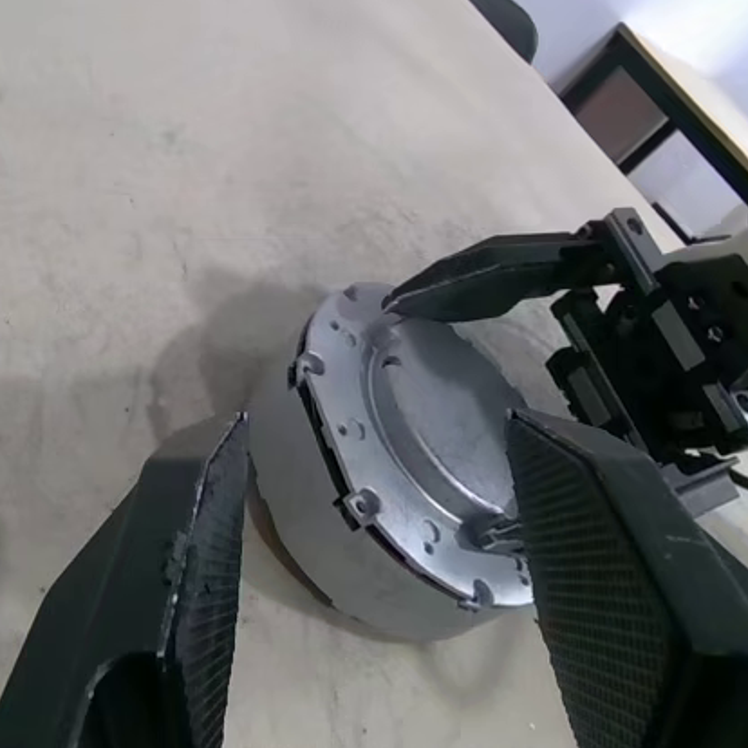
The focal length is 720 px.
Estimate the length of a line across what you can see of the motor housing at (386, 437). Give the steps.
Real size ≈ 9.4 cm
Endpoints: (381, 284), (394, 636)
Apparent size = sqrt((394 - 381)^2 + (636 - 284)^2) = 352 px
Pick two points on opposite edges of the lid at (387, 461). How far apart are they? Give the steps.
Real size ≈ 9.4 cm
Endpoints: (382, 283), (392, 635)
Apparent size = sqrt((392 - 382)^2 + (635 - 283)^2) = 352 px
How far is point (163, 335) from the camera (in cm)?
18.6
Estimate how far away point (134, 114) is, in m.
0.236
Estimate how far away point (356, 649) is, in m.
0.166
